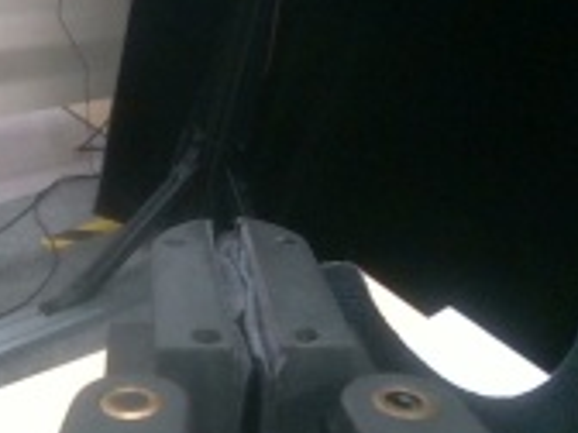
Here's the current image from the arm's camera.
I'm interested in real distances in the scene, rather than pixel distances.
the spot at <473, 118> / the spot at <18, 400> distance: 1.09 metres
camera range gap the spot at <22, 146> over the spot at <18, 400>: 1.56 metres
sensor-to-spot at <335, 163> distance: 1.59 metres
camera depth of the spot at <232, 211>: 1.59 metres
the spot at <435, 280> depth from viewpoint: 1.48 metres
